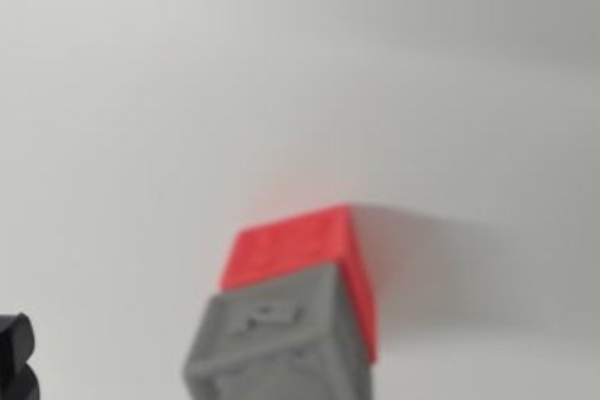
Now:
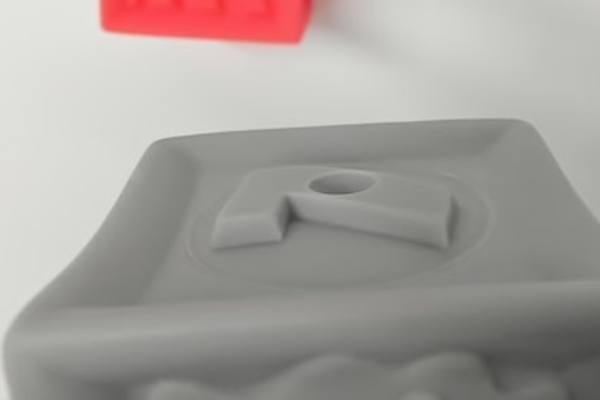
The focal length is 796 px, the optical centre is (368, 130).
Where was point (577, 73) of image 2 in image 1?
[566, 281]
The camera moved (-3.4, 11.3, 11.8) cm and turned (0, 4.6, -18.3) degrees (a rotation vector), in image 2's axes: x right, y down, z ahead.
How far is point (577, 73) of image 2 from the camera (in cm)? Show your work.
Match in image 1: (566, 281)
Lens distortion: small
With the camera's turn undone = (566, 281) rotated by (0, -4.6, 18.3) degrees = (444, 323)
Disparity in y = 323 - 73 = 250 px
Pixels from centre = 323 - 130 = 193 px
Depth = (focal length * move down - pixels from centre * move ahead) / disparity = (796 * 11.3 - 193 * 11.8) / 250 = (8994.8 - 2277.4) / 250 = 6717.4 / 250 = 26.9 cm
